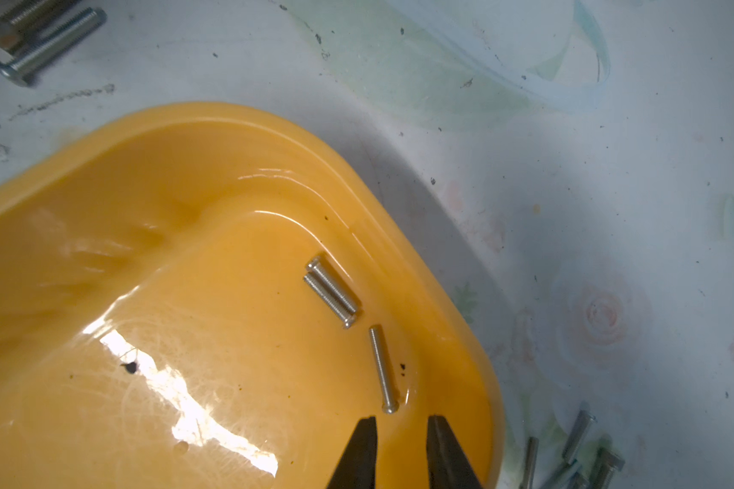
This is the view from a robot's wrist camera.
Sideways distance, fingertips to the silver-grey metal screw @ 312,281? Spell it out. Left: four centimetres
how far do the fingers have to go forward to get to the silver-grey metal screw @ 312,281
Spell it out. Seven centimetres
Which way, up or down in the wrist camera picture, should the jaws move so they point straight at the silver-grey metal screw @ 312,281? Up
